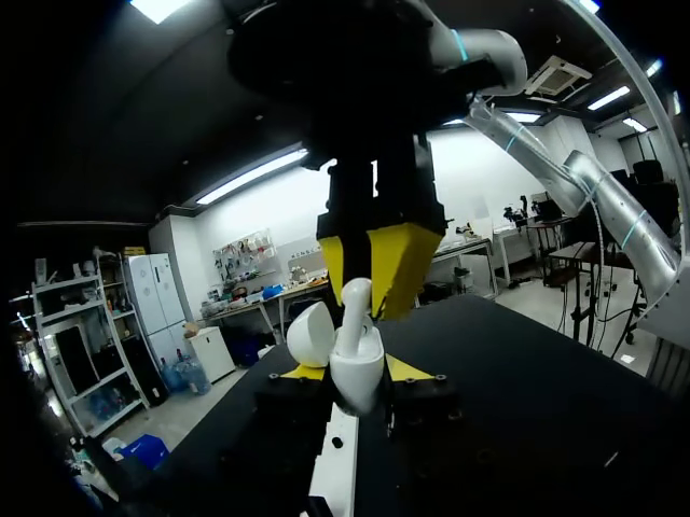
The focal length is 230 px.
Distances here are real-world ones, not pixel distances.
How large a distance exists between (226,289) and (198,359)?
1479 mm

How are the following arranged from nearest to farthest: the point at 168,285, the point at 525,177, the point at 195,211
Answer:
1. the point at 168,285
2. the point at 525,177
3. the point at 195,211

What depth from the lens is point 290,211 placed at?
10.361 feet

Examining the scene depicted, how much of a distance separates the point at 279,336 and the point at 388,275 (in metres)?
2.881

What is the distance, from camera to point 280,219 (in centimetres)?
317.5

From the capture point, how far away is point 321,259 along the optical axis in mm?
3130

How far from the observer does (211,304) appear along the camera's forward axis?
278.6 centimetres

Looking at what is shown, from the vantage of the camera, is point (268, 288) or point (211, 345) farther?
point (268, 288)

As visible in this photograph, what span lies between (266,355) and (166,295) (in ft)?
10.263

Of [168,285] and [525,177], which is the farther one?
[525,177]

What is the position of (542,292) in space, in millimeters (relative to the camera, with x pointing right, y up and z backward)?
(2011, -234, -1919)

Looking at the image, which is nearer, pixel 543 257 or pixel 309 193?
pixel 543 257

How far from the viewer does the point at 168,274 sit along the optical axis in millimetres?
2563

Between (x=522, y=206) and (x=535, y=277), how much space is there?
1211mm

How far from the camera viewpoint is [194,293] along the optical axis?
292.6 cm

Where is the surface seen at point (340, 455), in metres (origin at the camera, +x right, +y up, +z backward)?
(-0.024, -0.215, -0.201)

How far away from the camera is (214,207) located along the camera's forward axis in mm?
3257

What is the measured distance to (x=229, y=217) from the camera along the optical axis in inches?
127.53

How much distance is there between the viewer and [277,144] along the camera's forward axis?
2786mm

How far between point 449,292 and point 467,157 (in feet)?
6.756

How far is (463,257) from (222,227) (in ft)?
12.375

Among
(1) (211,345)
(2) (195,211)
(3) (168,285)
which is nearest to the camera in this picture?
(1) (211,345)

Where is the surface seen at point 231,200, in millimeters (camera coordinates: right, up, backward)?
(-2161, 1177, -3226)
